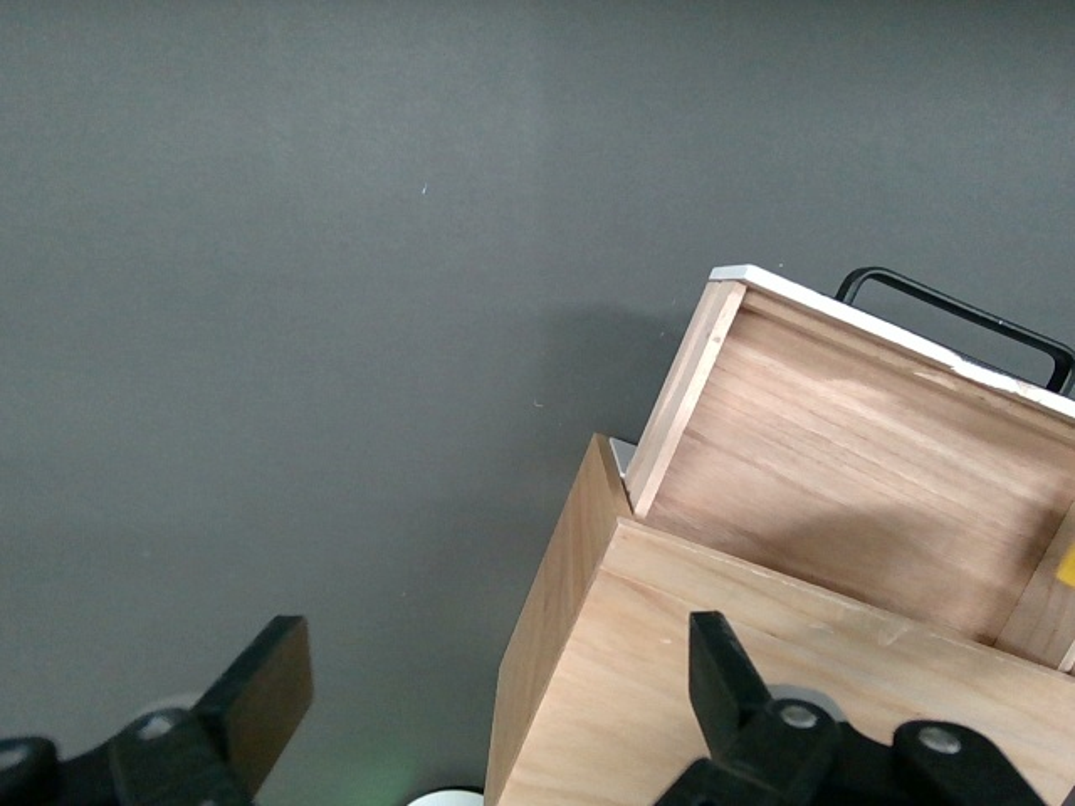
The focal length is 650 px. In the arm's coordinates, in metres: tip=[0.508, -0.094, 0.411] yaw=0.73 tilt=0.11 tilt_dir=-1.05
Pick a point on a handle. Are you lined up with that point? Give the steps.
Handle: pixel (953, 309)
Where the gripper would land: (541, 389)
Gap right in the picture ≈ 0.260 m
Gap up in the picture ≈ 0.072 m
Picture right, in the arm's axes = (cos(yaw), sin(yaw)) = (cos(0.73), sin(0.73)) = (0.745, 0.667)
Picture up, in the arm's axes = (-sin(yaw), cos(yaw)) = (-0.667, 0.745)
Move = gap right * picture right + gap up * picture up = 0.260 * (0.745, 0.667) + 0.072 * (-0.667, 0.745) = (0.146, 0.227) m
New position = tip + move = (0.508, -0.094) + (0.146, 0.227) = (0.654, 0.133) m
Length of the move = sqrt(0.146^2 + 0.227^2) = 0.270 m
Lined up (within 0.02 m)? 0.270 >= 0.02, so no
